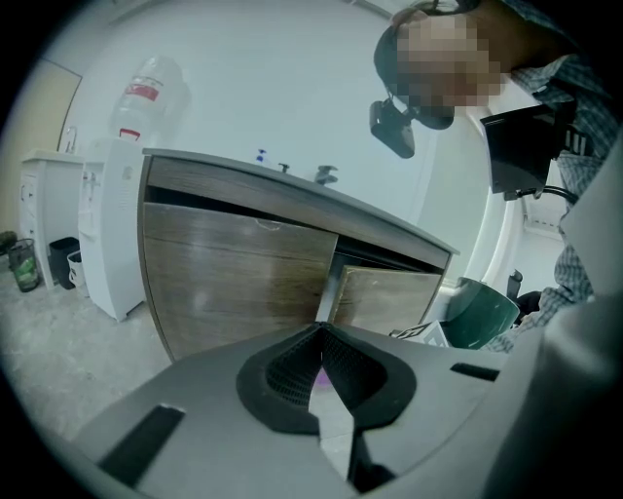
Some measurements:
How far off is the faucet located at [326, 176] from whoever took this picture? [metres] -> 0.540m
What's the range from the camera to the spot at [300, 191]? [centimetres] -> 23.0cm
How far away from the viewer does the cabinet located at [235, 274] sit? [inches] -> 9.7in
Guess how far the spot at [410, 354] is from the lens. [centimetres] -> 6.3cm
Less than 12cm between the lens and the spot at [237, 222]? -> no
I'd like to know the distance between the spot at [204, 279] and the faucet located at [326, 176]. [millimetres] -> 522mm
